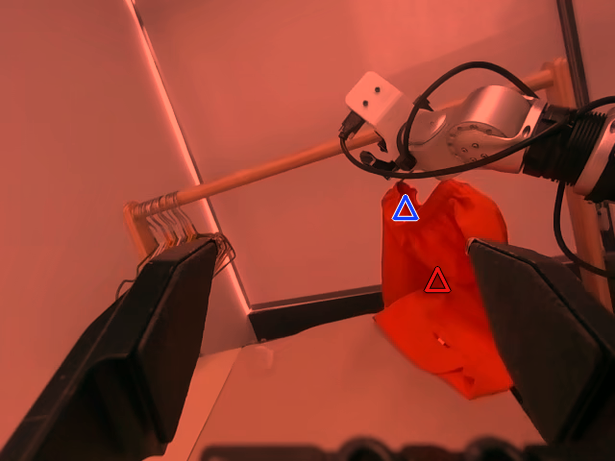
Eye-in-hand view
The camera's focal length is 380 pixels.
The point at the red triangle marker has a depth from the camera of 61.4 cm.
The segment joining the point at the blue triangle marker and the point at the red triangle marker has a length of 12.8 cm.
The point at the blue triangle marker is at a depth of 62.3 cm.
